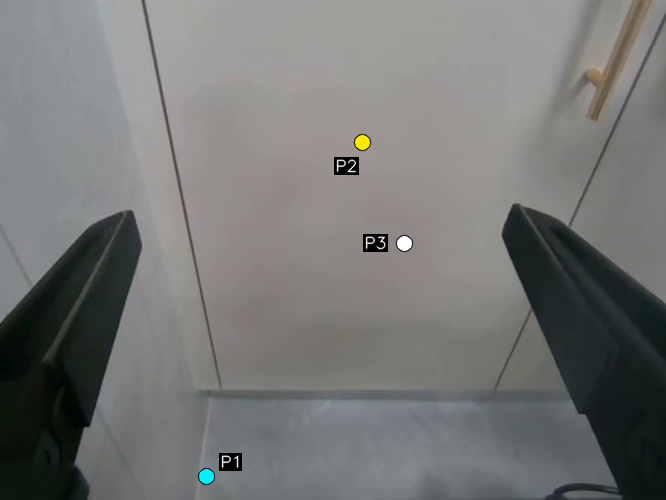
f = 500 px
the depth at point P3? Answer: approx. 0.518 m
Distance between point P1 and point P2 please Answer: approx. 0.536 m
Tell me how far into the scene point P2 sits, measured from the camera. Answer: approx. 0.436 m
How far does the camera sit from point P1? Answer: approx. 0.703 m
